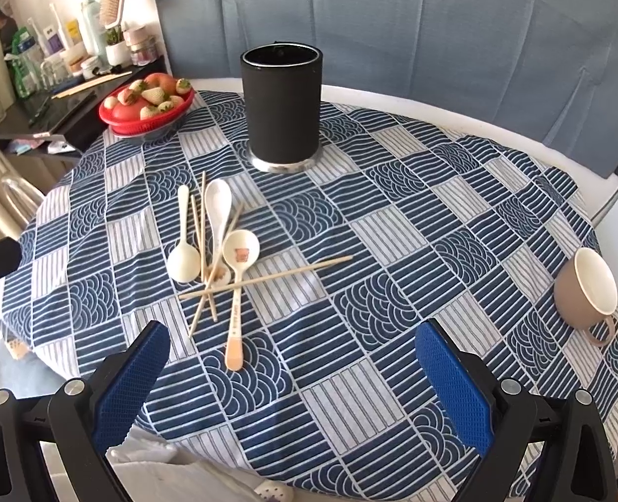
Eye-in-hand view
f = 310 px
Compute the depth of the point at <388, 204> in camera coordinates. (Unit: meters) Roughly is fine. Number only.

0.40

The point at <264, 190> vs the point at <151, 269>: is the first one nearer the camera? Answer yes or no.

No

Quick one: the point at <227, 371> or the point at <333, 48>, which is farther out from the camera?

point at <333, 48>

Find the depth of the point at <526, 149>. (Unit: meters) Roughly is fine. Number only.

0.51

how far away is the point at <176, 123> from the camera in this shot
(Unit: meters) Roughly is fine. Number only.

0.46

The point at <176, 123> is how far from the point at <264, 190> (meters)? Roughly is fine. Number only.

0.22

